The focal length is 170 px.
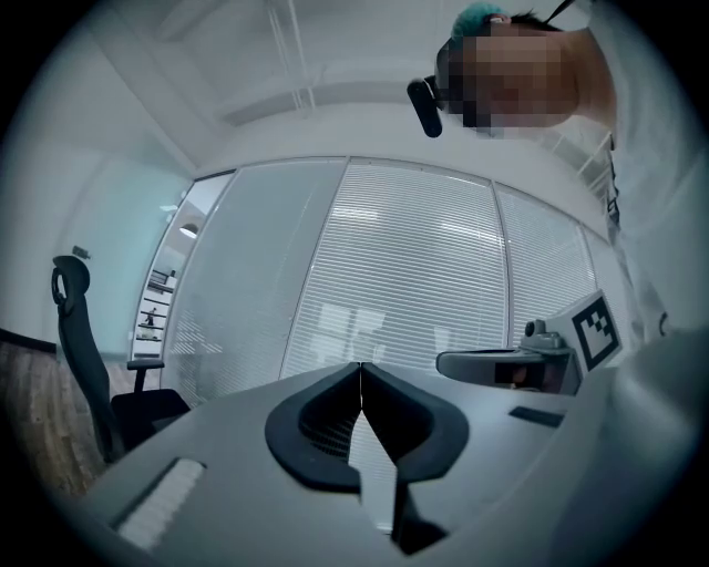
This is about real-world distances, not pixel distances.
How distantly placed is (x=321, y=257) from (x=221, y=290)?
0.71 m

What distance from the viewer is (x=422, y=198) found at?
0.93m

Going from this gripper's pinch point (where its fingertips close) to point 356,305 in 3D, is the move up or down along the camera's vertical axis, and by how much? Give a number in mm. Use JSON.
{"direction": "down", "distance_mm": 52}

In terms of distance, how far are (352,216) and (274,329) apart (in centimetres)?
76.7

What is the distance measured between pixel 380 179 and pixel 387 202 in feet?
0.69

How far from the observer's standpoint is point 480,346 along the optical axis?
2.190 ft

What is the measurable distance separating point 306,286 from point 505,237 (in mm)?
1220

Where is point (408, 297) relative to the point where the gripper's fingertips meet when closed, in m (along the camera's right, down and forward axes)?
(0.239, 0.015, 0.666)

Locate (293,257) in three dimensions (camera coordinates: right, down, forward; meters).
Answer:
(-0.360, -0.146, 0.911)

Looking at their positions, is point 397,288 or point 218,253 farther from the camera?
point 218,253

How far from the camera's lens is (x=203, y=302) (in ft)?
2.95

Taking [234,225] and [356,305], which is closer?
[356,305]

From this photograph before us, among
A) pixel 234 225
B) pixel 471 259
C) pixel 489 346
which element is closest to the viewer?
pixel 489 346

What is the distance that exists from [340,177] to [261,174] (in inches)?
29.53

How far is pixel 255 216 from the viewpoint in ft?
3.43

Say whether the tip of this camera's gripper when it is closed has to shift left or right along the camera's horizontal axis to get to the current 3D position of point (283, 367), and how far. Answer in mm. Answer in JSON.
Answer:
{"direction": "left", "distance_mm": 372}

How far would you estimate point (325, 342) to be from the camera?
0.76 metres

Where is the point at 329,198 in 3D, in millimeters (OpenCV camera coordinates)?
(-174, -547, 1008)

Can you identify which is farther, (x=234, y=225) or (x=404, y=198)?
(x=234, y=225)

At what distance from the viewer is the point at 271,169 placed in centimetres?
118.8

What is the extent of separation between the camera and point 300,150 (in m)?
1.19

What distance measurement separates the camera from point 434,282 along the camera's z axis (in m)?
0.78

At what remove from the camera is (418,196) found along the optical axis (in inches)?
37.14

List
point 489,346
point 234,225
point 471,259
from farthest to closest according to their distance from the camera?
point 234,225 > point 471,259 > point 489,346

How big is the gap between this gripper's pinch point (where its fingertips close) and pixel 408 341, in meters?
0.68

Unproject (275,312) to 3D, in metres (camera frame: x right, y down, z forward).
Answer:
(-0.429, 0.158, 0.828)

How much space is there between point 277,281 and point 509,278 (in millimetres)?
1298
